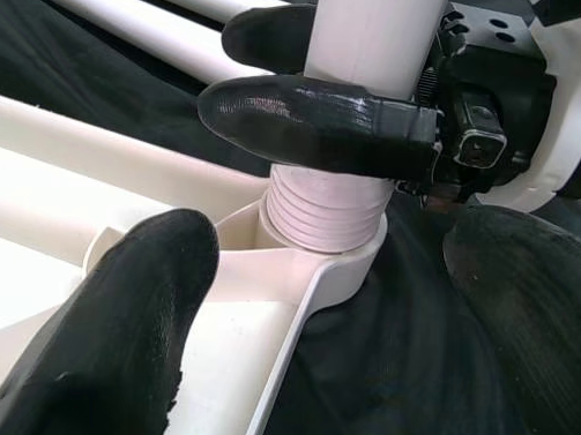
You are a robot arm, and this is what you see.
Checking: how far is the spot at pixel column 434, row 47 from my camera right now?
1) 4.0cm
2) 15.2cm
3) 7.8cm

2)

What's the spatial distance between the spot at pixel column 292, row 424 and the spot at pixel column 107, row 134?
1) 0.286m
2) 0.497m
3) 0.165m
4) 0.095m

3)

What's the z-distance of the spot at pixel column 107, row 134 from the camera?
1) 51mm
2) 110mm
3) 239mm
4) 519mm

3)

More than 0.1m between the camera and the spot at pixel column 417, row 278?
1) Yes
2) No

1)

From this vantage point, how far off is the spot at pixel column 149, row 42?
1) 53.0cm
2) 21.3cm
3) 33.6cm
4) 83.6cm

3)

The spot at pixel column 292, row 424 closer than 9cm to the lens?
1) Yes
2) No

2)

